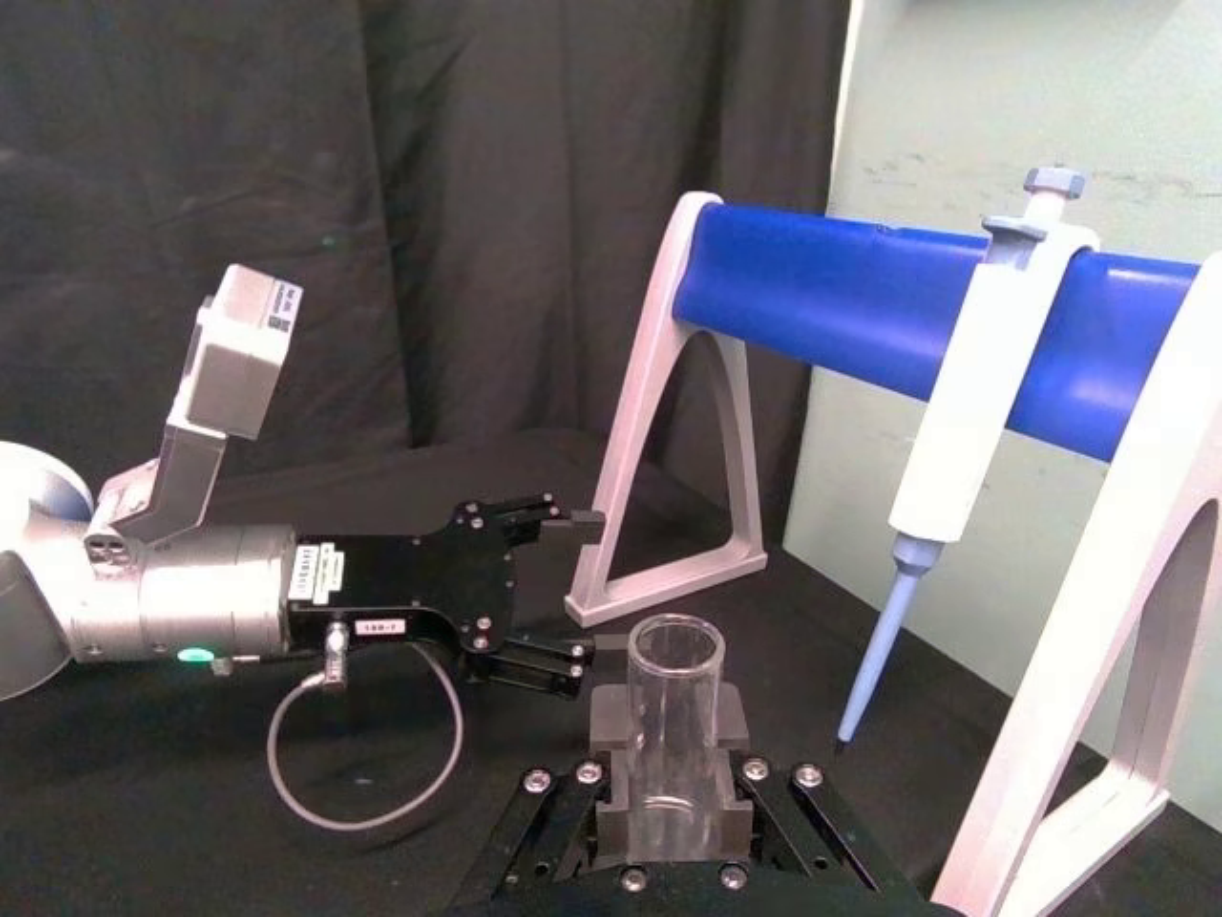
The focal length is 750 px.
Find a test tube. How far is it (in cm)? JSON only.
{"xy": [676, 650], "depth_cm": 14.2}
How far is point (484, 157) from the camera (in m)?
0.720
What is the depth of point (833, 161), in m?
0.861
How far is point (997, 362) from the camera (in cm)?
26.8
